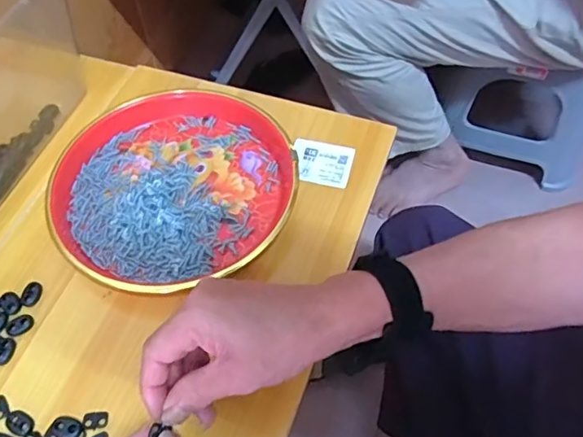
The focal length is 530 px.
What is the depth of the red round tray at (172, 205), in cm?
50.0
